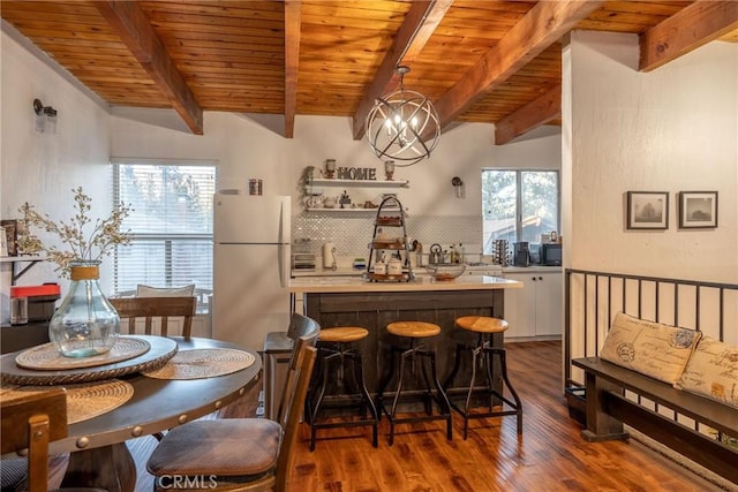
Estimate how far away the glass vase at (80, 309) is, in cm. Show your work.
Edges: (84, 260), (84, 357)
Real size ≈ 35.0 cm
Size in the image = 357 - 260 = 97 px
Focal length ≈ 440 px
Distance = focal length × real size / size in the image = 440 × 35.0 / 97 = 158.8 cm
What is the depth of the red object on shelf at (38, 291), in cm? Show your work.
Edges: (10, 292), (60, 288)
Real size ≈ 30.7 cm
Size in the image = √((60 - 10)² + (292 - 288)²) = 50 px
Distance = focal length × real size / size in the image = 440 × 30.7 / 50 = 270.2 cm
